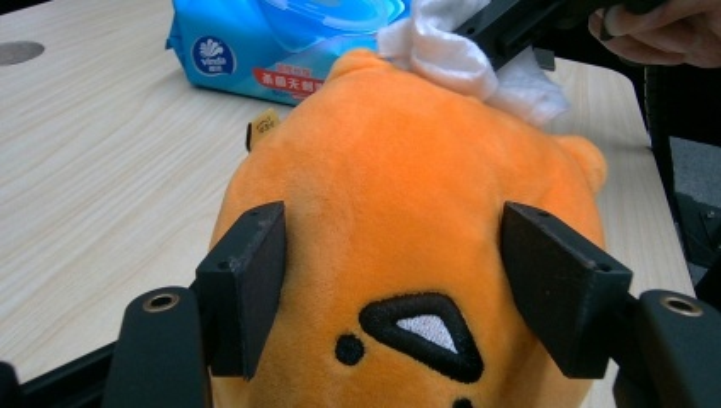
the spot at pixel <347, 26> depth estimate:
251 mm
the spot at pixel <22, 317> depth estimate:
154 mm
the spot at pixel <114, 283> depth estimate:
168 mm
the spot at pixel <383, 277> depth estimate:
85 mm
the spot at pixel <165, 192> depth estimate:
209 mm
the spot at pixel <67, 143> depth estimate:
235 mm
the spot at pixel <177, 254> observed depth:
181 mm
direct distance the spot at pixel <383, 277>–the spot at pixel <114, 283>:
145 mm
